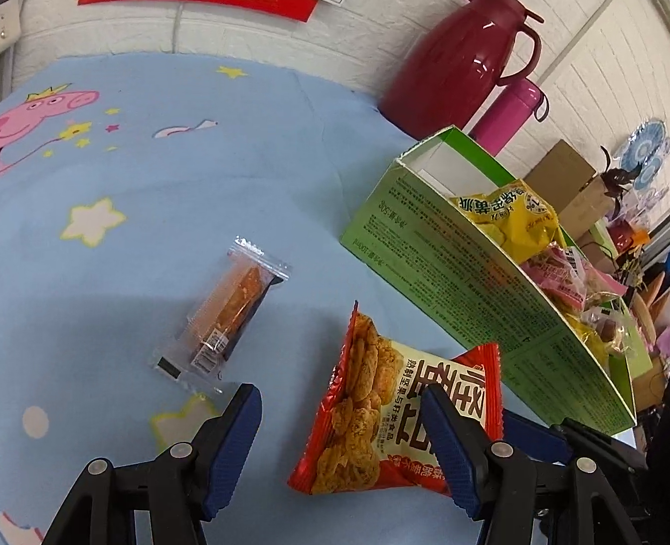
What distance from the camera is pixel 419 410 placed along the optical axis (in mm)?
111

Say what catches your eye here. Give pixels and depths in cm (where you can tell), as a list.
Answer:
- blue tablecloth (165,167): 18.1 cm
- clear-wrapped bar (225,320)

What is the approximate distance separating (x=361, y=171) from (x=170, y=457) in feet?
0.88

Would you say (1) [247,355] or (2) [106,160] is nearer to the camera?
(1) [247,355]

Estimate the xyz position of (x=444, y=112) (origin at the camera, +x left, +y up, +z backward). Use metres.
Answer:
(-0.162, 0.247, -0.404)

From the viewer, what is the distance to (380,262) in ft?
0.64

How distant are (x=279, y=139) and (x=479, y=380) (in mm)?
244

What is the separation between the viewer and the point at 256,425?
4.16 inches

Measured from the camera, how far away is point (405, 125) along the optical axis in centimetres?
42.6

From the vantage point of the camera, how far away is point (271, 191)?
8.15 inches

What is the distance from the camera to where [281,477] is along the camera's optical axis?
0.342ft

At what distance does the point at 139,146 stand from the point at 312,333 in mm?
189

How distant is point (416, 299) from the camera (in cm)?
19.4

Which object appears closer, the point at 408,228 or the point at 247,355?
the point at 247,355

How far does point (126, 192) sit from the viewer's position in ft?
0.51

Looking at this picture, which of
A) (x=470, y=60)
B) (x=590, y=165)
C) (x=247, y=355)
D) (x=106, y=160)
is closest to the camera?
(x=247, y=355)

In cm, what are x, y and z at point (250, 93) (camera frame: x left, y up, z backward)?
(9.7, 21.1, -30.7)

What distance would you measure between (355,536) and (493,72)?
53.6cm
